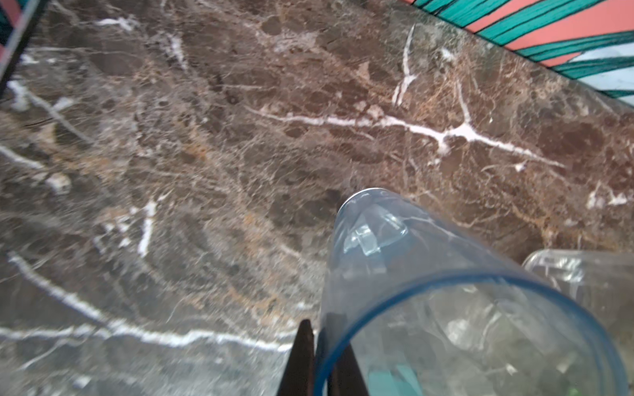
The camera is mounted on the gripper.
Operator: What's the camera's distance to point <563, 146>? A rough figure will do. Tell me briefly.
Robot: Estimated at 25cm.
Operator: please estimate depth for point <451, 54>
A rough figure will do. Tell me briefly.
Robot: Approximately 24cm.
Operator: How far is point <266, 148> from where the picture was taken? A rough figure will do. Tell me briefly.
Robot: Maybe 22cm.
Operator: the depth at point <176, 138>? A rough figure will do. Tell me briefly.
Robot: I'd say 21cm.
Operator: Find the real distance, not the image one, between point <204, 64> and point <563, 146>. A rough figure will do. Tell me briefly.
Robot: About 33cm.
